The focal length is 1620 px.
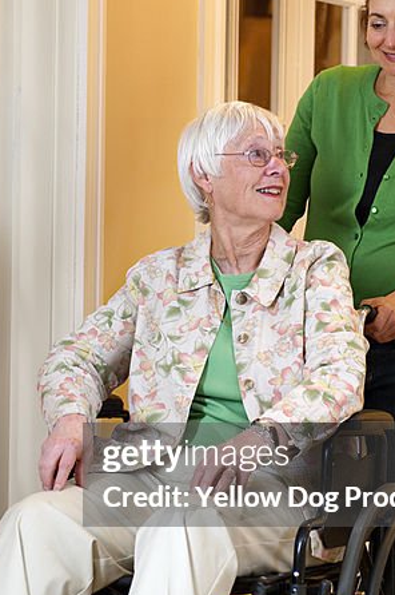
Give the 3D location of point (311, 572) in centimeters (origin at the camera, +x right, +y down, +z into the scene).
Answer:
(18, 43, 253)

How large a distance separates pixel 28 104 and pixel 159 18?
409mm

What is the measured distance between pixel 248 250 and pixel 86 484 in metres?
0.47

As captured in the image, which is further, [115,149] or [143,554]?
[115,149]

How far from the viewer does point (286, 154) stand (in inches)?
107

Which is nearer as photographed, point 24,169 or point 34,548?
point 34,548

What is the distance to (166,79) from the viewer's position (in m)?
3.37

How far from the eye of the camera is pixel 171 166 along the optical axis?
3.43 m

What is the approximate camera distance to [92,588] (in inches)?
96.0

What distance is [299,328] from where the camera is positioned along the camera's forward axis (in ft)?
8.54

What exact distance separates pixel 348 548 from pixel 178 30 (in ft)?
4.47

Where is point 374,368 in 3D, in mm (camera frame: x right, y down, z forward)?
(340, 136, 3131)

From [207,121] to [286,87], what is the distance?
5.04 feet

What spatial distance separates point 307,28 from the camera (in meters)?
4.27

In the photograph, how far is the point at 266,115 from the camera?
2.68 metres

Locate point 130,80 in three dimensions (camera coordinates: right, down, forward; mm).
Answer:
(-135, -434, 3246)

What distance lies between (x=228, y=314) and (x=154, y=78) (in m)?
0.84

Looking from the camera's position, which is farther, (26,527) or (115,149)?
(115,149)

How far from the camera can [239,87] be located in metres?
4.00

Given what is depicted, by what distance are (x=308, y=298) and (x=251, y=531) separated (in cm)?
40

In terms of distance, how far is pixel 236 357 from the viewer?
2.62 m
